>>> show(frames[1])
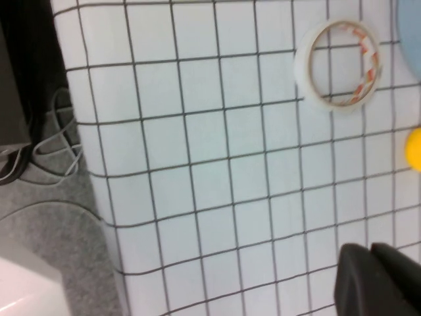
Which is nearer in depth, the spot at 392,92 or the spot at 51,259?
spot at 392,92
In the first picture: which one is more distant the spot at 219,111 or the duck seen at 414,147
duck seen at 414,147
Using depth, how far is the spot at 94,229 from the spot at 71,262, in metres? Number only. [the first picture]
0.123
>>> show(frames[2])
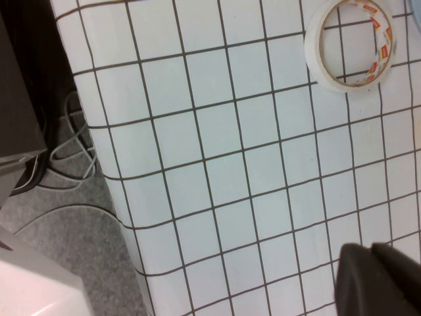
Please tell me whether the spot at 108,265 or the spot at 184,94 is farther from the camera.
spot at 108,265
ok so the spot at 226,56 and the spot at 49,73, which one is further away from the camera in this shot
spot at 49,73
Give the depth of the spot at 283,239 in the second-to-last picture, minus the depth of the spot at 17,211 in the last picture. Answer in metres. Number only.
-0.760
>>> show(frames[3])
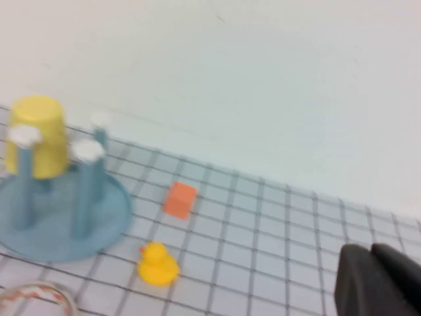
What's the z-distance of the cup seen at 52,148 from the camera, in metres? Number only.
0.474
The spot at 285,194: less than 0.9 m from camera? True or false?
True
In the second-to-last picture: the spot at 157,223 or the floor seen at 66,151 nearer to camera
spot at 157,223
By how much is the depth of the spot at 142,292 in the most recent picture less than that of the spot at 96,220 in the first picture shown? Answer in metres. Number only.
0.803
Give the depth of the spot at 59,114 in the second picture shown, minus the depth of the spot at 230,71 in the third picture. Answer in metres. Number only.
0.571
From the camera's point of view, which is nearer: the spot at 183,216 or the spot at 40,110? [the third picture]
spot at 40,110
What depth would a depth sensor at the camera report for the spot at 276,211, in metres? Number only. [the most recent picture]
0.629
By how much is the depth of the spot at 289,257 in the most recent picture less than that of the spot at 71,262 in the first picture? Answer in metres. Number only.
0.708
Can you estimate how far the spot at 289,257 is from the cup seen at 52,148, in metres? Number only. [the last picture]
0.342
